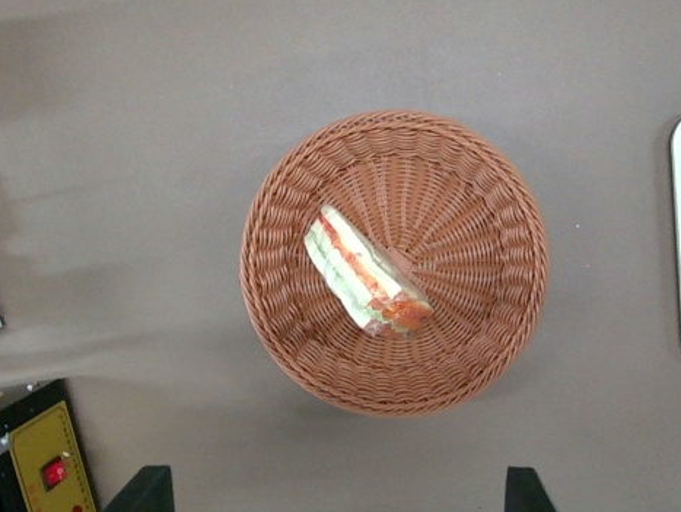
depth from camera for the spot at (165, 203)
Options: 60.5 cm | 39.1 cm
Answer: 60.5 cm
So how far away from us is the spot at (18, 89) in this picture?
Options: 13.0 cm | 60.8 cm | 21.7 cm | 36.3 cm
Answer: 60.8 cm
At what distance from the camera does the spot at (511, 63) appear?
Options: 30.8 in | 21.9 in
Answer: 21.9 in
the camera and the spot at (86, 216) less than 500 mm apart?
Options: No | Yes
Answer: No
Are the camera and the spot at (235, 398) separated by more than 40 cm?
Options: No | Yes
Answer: Yes
